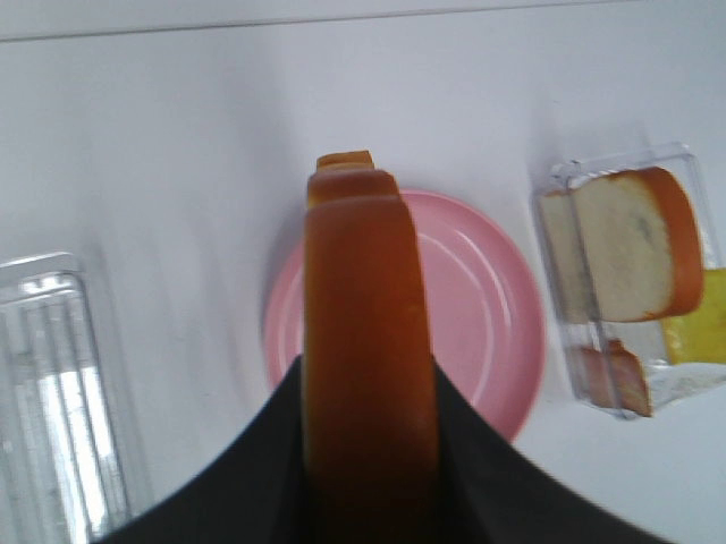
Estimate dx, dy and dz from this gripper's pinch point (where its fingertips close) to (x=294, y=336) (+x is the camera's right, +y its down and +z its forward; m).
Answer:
(-0.044, 0.027, 0.250)

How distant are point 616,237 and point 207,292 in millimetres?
271

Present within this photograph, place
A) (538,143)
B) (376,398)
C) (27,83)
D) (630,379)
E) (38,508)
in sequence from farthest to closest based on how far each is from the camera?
(538,143) > (630,379) > (27,83) > (38,508) > (376,398)

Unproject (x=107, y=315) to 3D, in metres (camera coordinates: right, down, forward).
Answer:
(-0.154, 0.042, 0.342)

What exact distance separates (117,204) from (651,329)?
1.415 feet

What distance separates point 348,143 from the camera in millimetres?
410

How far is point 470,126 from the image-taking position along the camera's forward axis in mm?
447

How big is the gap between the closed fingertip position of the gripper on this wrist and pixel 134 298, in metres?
0.268

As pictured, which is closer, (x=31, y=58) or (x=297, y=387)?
(x=297, y=387)

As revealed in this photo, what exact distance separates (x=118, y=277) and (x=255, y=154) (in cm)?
11.9

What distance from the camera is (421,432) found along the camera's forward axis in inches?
2.99

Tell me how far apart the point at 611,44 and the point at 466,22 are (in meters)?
0.147

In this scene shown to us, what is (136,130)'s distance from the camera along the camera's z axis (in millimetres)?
362

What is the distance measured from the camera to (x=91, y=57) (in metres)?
0.358

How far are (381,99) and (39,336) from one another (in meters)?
0.277

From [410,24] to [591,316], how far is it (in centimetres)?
26.1

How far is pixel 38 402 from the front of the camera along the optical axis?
32.5cm

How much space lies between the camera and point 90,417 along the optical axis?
333 millimetres

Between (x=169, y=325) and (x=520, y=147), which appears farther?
(x=520, y=147)

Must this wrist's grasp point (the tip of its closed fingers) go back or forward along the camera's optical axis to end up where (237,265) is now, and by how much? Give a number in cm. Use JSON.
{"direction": "forward", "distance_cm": 25.2}

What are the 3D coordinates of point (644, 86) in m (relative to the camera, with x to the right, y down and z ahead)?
(0.258, -0.146, 0.514)

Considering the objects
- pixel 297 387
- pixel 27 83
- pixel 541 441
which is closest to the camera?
pixel 297 387

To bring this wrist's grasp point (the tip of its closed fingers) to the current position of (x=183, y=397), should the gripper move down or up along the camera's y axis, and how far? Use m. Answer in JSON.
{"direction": "down", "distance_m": 0.062}

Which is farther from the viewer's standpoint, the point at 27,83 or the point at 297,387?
the point at 27,83

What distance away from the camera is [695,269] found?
32.8 centimetres

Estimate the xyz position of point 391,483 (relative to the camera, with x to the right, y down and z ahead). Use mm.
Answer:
(4, 31, 74)

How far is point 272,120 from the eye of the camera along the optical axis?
15.46 inches
